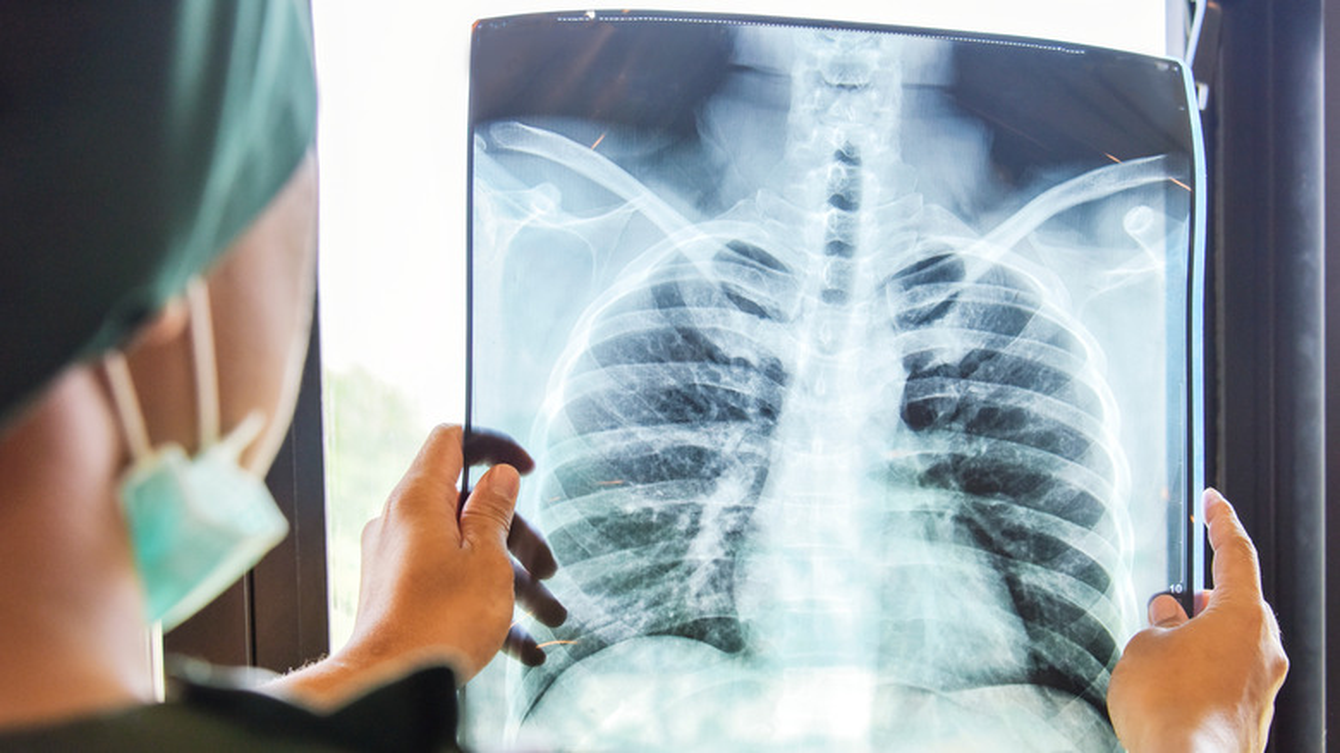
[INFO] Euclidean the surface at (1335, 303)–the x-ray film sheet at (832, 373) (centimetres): 33.4
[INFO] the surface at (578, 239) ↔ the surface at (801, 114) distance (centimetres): 12.4
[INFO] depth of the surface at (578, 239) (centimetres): 48.3
